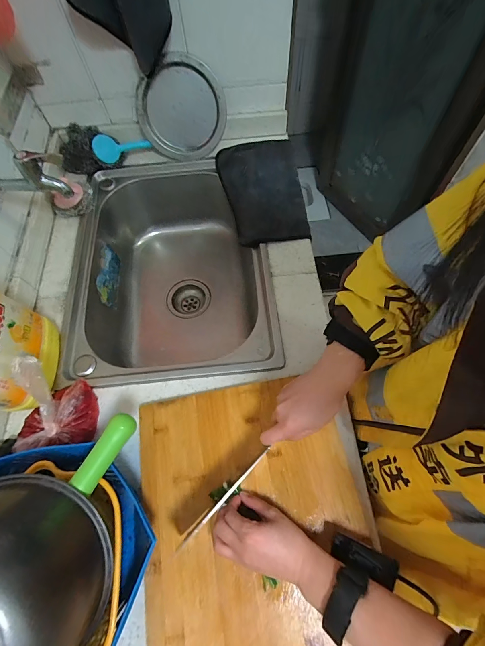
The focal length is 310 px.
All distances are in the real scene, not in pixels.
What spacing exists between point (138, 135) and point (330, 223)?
1125 millimetres

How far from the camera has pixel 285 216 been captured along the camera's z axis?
65.4 cm

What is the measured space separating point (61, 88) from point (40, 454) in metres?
0.679

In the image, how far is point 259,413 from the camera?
458 millimetres

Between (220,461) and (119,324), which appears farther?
(119,324)

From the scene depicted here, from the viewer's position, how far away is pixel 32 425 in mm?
448

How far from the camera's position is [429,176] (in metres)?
1.319

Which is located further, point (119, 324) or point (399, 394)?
point (119, 324)

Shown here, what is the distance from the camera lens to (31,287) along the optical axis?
1.817ft

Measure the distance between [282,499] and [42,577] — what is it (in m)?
0.265

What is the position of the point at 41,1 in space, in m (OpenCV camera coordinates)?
(-0.318, -0.509, 0.490)

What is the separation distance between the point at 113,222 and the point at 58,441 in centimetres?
46.9

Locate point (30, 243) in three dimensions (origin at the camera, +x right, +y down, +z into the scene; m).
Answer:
(-0.391, -0.147, 0.571)

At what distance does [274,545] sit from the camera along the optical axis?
334 millimetres

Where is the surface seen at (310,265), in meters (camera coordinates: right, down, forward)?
(0.128, -0.108, 0.583)

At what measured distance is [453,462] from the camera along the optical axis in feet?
0.873

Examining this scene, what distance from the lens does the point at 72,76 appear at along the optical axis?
23.46 inches

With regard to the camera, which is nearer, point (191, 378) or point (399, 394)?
point (399, 394)

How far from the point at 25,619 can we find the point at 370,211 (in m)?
1.621

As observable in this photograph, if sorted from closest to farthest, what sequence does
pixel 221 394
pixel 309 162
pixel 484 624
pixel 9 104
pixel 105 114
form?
pixel 484 624 → pixel 221 394 → pixel 9 104 → pixel 105 114 → pixel 309 162

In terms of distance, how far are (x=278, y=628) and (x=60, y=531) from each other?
266mm

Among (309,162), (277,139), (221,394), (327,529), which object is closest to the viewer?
(327,529)

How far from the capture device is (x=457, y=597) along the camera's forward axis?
0.331 metres
